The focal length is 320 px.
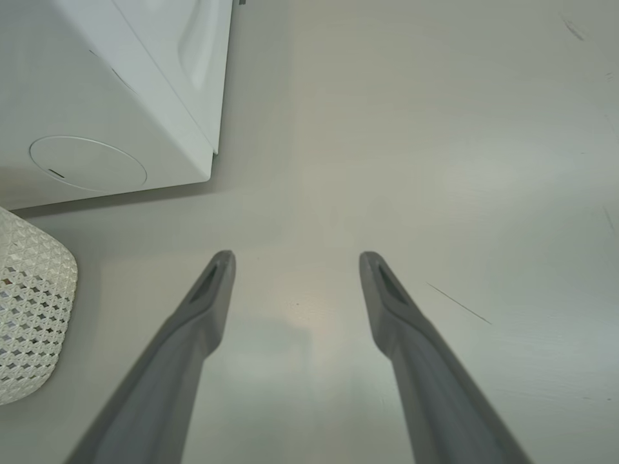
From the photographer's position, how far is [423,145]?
39.8 centimetres

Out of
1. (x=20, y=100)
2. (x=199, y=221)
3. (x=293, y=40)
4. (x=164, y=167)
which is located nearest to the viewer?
(x=20, y=100)

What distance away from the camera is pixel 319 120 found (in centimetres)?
44.3

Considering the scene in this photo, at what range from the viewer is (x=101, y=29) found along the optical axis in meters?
0.222

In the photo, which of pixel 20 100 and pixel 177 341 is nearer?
pixel 177 341

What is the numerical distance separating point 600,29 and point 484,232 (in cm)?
34.4

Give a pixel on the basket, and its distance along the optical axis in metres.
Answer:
(0, 303), 0.264 metres

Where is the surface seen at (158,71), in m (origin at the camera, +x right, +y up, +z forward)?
(-0.142, 0.150, 0.293)

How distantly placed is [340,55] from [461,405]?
0.522 metres

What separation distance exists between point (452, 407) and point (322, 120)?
0.422 meters

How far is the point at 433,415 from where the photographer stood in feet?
0.207

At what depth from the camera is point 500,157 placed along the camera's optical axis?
37.3 centimetres

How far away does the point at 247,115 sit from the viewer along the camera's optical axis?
470mm

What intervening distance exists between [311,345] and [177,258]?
0.651 feet

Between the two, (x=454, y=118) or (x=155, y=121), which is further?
(x=454, y=118)

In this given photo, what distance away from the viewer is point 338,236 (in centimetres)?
36.2

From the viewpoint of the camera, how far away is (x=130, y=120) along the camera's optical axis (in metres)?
0.282

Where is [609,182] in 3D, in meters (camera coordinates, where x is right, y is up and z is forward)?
(0.307, 0.051, 0.341)
